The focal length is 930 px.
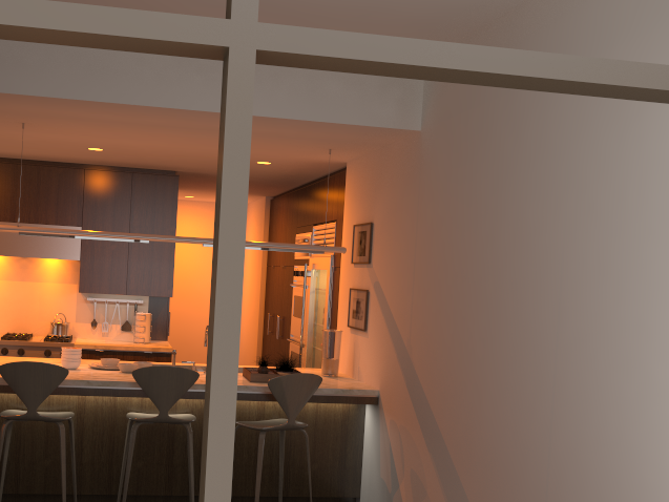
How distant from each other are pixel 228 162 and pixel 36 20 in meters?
0.53

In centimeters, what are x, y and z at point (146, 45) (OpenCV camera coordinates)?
(-45, -49, 222)

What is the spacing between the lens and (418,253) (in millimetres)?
5692

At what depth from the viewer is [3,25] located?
6.89 ft

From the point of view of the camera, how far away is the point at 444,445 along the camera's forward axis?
504cm

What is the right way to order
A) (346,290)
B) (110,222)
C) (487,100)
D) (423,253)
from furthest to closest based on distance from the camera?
(110,222)
(346,290)
(423,253)
(487,100)

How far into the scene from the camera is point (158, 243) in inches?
350

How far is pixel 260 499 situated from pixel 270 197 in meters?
5.49

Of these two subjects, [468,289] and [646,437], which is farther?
[468,289]

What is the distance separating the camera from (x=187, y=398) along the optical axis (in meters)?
5.99

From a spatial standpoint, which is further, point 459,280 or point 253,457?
point 253,457

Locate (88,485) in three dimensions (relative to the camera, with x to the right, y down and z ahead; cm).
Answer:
(-165, 158, 613)

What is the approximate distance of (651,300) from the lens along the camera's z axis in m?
3.24

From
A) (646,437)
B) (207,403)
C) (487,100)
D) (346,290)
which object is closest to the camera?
(207,403)

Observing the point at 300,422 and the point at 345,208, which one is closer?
the point at 300,422

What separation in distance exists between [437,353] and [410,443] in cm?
69

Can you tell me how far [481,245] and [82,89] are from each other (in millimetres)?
2435

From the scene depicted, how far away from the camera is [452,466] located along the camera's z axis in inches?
193

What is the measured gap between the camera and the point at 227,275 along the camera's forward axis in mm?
2188

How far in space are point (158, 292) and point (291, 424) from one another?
11.1ft

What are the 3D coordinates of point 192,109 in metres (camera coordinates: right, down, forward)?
(-0.83, -0.83, 5.48)

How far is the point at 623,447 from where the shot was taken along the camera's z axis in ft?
11.0

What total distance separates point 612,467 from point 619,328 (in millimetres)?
508
